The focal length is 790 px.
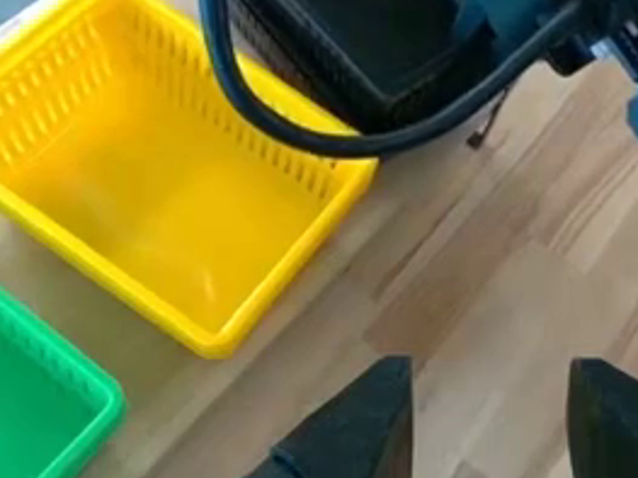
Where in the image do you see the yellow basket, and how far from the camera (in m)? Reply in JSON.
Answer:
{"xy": [137, 156], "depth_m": 0.402}

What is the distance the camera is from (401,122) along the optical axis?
1.259ft

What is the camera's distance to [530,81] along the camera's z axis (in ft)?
1.71

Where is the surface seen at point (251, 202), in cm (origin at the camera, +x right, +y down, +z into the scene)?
(-3.2, -1.8, 39.5)

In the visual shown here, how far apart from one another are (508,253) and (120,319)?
0.725 ft

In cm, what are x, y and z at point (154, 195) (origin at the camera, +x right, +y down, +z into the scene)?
(-7.8, -2.1, 39.4)

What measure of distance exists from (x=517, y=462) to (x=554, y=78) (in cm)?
26.3

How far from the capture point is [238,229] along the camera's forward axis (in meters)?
0.39

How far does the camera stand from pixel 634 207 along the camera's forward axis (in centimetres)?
48.2

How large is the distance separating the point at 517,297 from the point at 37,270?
0.829 feet

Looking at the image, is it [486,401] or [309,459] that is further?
[486,401]

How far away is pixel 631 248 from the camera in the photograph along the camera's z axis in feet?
1.53

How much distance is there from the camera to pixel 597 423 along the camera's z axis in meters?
0.09

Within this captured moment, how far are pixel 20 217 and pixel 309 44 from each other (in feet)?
0.53

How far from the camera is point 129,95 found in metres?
0.41

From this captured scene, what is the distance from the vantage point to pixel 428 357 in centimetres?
42.6

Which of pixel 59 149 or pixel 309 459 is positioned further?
pixel 59 149
